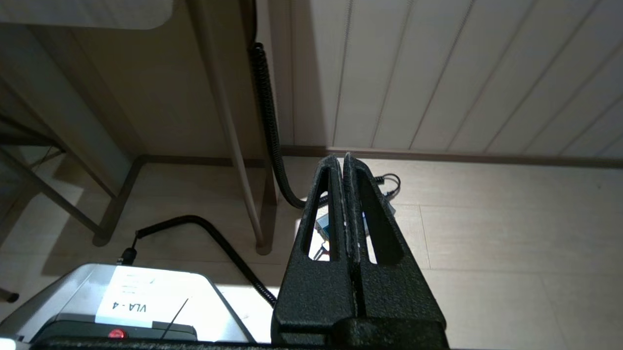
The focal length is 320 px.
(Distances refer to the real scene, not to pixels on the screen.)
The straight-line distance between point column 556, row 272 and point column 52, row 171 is 161.8 cm.
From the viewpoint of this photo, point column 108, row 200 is 103.1 cm away.
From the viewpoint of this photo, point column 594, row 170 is 104.5 cm away.
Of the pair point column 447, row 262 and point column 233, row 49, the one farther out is point column 447, row 262.
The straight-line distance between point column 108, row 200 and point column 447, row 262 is 106.5 cm.
